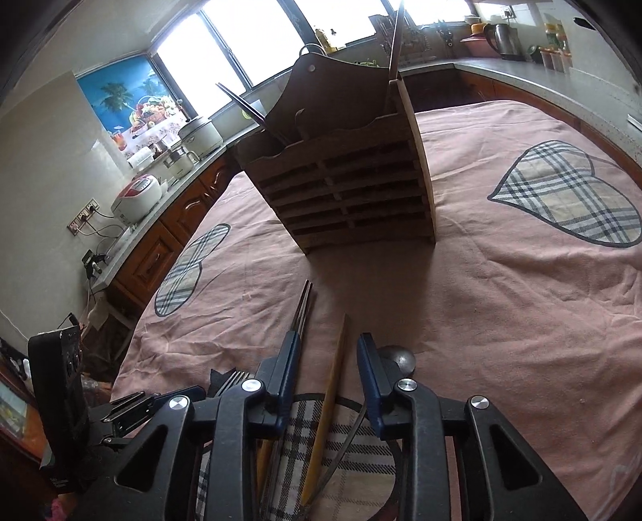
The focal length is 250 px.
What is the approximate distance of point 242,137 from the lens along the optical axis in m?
1.305

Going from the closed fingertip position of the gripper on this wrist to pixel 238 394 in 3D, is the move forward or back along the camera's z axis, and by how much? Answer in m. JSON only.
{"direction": "back", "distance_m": 0.056}

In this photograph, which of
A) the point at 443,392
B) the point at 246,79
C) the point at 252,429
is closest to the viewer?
the point at 252,429

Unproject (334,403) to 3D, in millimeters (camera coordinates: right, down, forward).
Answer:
(6, 85, 148)

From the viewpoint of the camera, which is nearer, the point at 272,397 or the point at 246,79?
the point at 272,397

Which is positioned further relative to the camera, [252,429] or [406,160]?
[406,160]

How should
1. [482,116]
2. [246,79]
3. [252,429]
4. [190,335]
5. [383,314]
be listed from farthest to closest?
[246,79]
[482,116]
[190,335]
[383,314]
[252,429]

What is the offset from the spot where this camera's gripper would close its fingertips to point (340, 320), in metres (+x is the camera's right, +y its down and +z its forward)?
(0.010, -0.001, 0.062)

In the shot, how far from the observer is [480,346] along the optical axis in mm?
128

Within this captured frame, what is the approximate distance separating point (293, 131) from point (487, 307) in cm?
22.8

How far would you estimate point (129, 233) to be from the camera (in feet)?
3.127

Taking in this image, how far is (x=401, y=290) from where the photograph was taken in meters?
0.185

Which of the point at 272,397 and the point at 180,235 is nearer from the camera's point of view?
the point at 272,397

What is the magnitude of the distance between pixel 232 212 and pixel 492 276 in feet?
1.509

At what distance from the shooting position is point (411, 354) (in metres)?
0.148

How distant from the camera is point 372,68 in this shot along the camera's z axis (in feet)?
0.490

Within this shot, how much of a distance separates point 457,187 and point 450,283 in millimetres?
134

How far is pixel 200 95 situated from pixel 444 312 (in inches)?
105.12

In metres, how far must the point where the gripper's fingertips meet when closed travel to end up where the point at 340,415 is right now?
0.056

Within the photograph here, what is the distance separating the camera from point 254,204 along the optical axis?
0.436 m

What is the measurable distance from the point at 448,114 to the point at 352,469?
57.9 cm

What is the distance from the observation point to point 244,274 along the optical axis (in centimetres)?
29.1

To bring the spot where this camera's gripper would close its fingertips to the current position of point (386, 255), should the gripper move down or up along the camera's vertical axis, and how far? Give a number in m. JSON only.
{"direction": "up", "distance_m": 0.054}

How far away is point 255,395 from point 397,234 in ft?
0.594

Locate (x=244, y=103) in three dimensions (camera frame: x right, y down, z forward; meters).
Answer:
(-0.085, -0.179, 0.203)

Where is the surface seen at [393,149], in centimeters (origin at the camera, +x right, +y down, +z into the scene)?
(4.6, -8.7, 15.0)

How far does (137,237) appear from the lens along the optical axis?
0.846 metres
